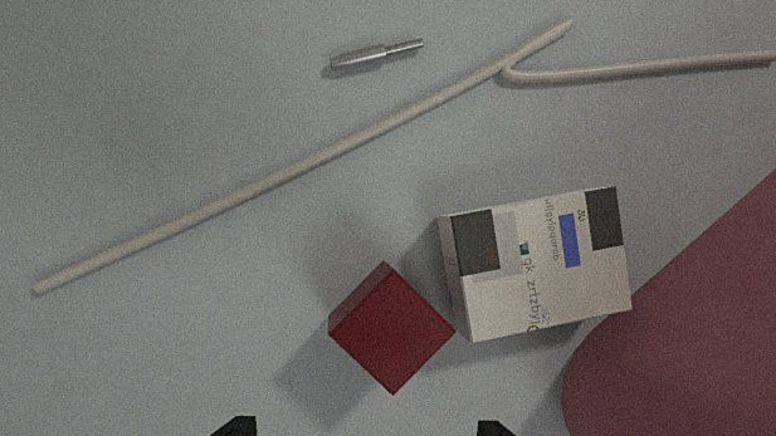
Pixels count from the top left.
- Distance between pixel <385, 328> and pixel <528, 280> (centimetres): 6.5
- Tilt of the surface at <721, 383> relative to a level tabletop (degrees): 90
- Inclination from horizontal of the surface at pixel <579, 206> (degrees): 0
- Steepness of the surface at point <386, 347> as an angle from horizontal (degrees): 0
